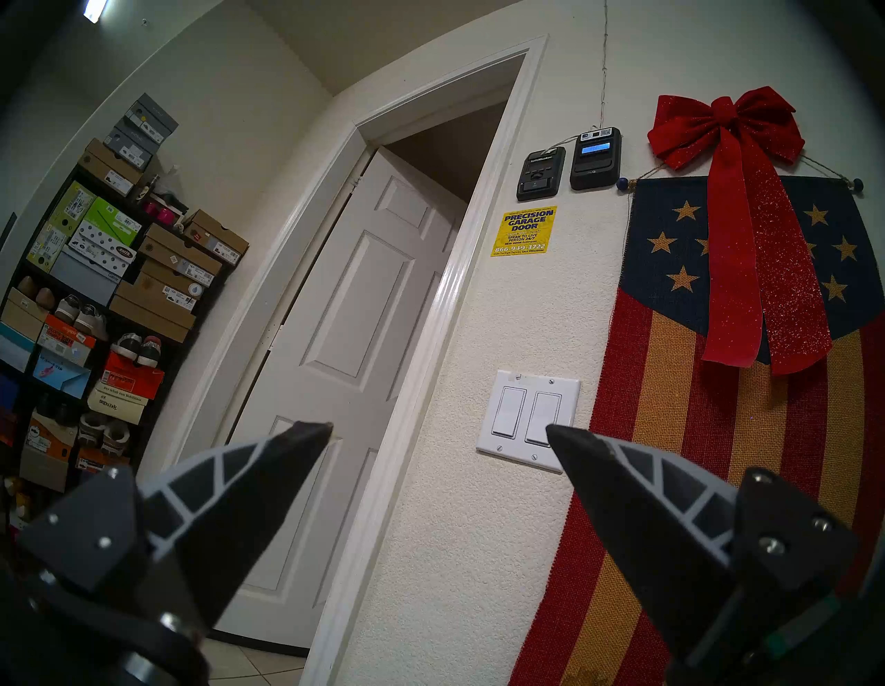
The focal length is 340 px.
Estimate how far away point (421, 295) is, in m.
1.434
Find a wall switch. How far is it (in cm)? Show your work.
Pixel: (526, 418)
Endpoints: (517, 462), (538, 375)
Apparent size = √((538 − 517)² + (462 − 375)²) = 89 px
Real size ≈ 11.2 cm
Depth = focal length × real size / apparent size = 340 × 11.2 / 89 = 42.8 cm
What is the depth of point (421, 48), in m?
1.486
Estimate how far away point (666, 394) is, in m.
0.343
